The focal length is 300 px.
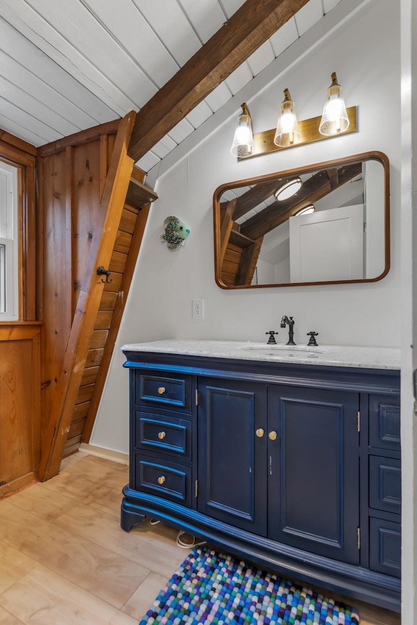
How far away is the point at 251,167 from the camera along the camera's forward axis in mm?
1774

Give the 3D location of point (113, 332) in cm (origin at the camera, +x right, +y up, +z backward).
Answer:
(-70, -15, -220)

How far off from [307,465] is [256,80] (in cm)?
204

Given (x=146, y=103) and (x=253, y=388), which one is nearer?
(x=253, y=388)

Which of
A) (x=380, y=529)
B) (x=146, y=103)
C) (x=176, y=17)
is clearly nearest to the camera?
(x=380, y=529)

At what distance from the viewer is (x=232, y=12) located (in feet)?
4.70

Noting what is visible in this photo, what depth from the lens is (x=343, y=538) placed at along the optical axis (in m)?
1.08

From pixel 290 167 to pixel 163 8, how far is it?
35.9 inches

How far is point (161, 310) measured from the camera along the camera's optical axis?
207 centimetres

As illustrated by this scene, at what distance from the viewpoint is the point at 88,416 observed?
232 centimetres

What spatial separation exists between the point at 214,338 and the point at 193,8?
64.2 inches

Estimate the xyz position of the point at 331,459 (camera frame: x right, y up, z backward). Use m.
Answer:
(0.45, -0.54, -1.11)

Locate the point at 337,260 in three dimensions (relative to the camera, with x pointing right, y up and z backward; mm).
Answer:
(669, 273, -1562)

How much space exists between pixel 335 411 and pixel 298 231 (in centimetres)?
98

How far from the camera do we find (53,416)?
193 cm

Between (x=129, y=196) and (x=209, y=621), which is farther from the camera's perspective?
(x=129, y=196)

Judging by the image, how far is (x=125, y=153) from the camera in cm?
173

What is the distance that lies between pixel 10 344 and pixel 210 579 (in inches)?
64.6

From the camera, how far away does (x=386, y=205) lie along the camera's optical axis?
4.74ft

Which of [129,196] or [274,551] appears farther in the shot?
[129,196]

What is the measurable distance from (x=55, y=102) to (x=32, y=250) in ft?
2.96

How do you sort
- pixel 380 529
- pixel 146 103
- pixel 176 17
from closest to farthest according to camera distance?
pixel 380 529 → pixel 176 17 → pixel 146 103

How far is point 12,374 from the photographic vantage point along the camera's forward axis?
1.86 m
